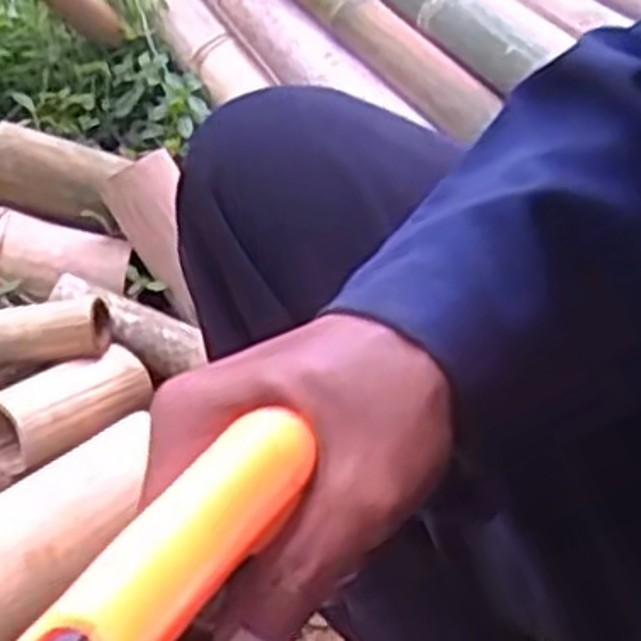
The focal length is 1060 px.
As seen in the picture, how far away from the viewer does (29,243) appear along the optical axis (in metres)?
0.905

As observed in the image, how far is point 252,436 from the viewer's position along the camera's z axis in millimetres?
303

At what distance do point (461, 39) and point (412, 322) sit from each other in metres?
0.603

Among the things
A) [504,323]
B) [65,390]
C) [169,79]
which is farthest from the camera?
[169,79]

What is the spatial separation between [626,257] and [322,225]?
0.631 feet

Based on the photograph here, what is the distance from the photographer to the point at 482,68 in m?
0.874

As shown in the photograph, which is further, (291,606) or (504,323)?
(504,323)

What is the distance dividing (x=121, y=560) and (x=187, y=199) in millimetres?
267

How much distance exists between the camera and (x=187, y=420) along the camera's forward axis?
0.308 metres

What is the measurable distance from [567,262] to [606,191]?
29 mm

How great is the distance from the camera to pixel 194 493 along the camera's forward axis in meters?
0.297

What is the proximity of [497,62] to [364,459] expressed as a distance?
0.628 meters

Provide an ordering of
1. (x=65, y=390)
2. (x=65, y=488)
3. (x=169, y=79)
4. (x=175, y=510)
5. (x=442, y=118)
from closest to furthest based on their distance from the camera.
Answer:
1. (x=175, y=510)
2. (x=65, y=488)
3. (x=65, y=390)
4. (x=442, y=118)
5. (x=169, y=79)

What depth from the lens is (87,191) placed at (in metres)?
0.899

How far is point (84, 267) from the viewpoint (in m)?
0.914

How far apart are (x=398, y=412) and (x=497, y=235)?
0.073 meters

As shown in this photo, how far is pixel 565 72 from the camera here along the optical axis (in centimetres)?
39.3

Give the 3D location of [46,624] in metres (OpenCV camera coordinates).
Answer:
(-0.072, 0.080, 0.285)

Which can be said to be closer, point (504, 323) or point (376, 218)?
point (504, 323)

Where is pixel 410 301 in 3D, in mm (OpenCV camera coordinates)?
(27, -6, 335)

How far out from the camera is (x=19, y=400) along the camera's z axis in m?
0.778

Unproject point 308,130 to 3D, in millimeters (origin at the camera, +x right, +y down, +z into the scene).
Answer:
(-6, -92, 511)

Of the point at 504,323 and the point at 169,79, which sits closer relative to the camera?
the point at 504,323
